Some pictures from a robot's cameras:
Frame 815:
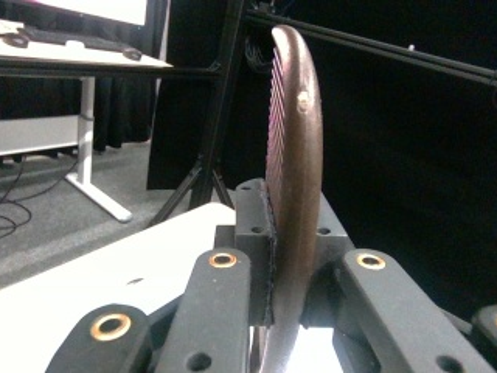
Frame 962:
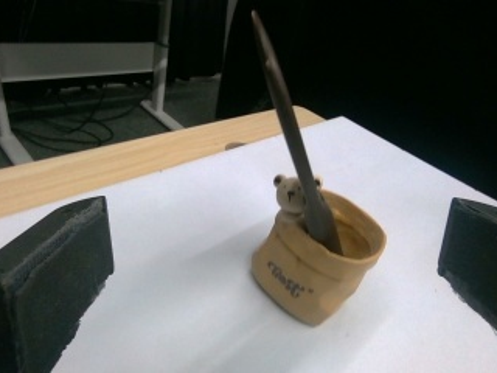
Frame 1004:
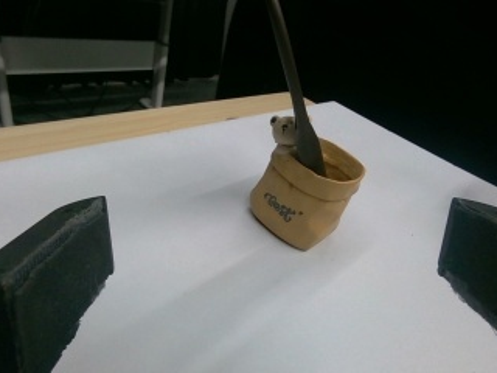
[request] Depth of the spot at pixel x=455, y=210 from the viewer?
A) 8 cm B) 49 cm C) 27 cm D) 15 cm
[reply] A
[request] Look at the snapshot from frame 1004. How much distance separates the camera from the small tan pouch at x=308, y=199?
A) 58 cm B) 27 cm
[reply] B
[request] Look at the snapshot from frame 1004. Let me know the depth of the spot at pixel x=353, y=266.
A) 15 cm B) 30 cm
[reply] B
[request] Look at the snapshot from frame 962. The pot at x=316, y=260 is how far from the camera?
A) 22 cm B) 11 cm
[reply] A
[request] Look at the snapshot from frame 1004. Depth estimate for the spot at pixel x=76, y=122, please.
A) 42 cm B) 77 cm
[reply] A
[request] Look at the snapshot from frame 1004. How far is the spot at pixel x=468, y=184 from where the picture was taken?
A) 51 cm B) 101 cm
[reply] A
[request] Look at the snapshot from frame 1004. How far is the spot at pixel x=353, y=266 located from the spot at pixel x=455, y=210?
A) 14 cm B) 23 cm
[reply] B
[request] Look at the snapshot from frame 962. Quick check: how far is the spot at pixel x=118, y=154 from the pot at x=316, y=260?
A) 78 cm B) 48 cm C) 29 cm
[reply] C
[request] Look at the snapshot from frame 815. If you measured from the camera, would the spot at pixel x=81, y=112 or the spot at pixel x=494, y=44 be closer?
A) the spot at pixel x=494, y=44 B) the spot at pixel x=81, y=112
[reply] A
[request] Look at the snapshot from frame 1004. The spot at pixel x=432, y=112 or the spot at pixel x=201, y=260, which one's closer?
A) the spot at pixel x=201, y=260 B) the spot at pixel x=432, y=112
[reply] A
